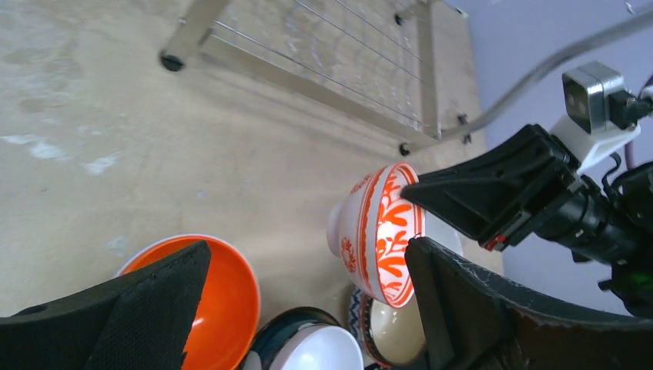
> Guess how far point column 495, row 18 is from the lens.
0.830 m
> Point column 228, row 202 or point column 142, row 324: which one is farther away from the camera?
point column 228, row 202
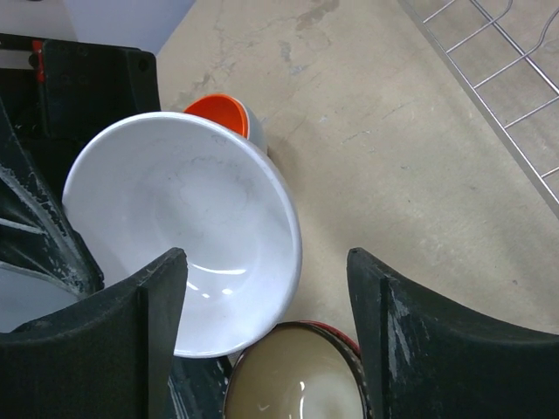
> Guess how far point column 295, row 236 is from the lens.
0.147 m
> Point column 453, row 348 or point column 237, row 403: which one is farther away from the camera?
point column 237, row 403
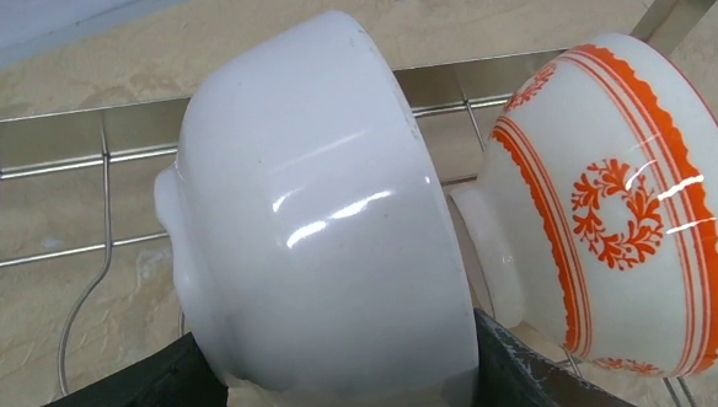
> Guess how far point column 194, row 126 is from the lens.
0.106 m
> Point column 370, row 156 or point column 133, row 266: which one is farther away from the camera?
point column 133, row 266
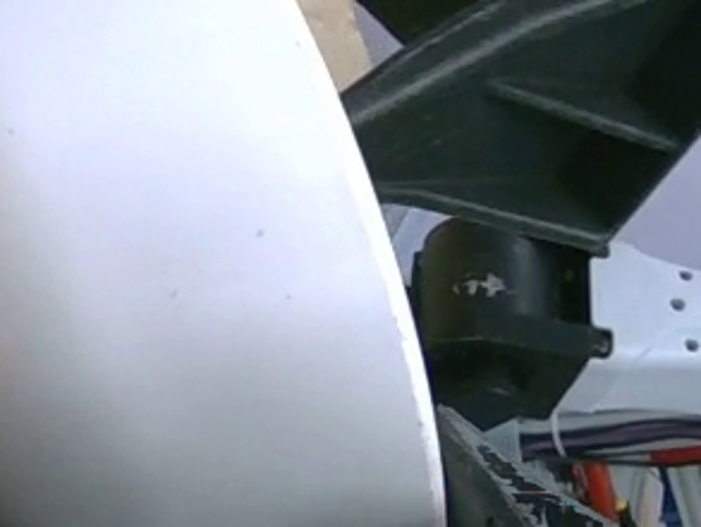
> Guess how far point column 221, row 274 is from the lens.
0.092 m
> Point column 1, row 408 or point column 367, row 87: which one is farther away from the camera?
point column 367, row 87
